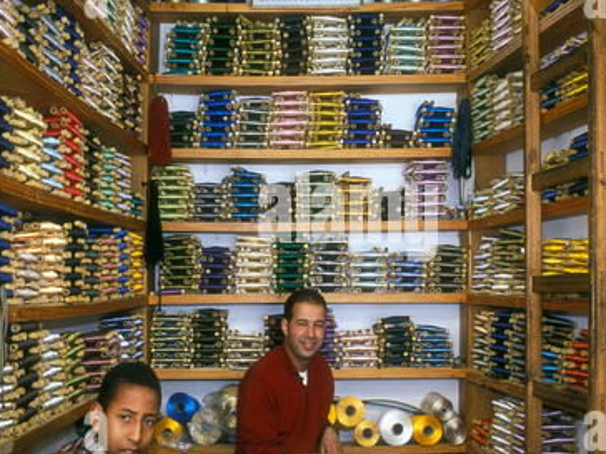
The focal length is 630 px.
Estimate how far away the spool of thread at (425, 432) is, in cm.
520.3
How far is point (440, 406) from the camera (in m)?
5.352
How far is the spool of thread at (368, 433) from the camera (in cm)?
521.1
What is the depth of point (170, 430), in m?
5.109
